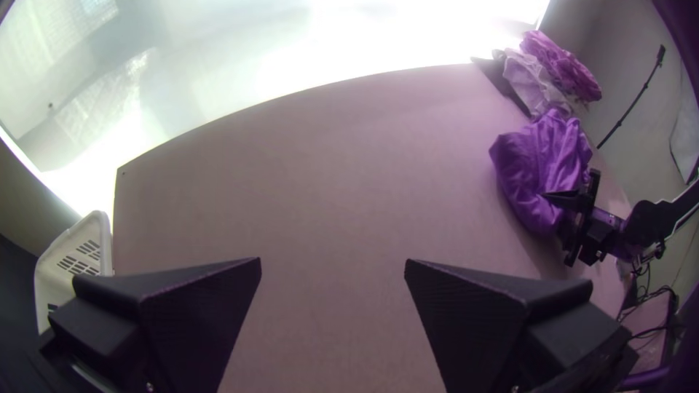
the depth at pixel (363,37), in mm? about 526mm
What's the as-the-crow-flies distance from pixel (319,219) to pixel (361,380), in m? about 0.210m
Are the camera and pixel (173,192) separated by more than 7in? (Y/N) Y
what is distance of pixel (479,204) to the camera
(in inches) about 13.4in
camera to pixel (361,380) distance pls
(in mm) about 232mm
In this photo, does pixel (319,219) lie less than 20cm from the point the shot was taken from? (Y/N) N
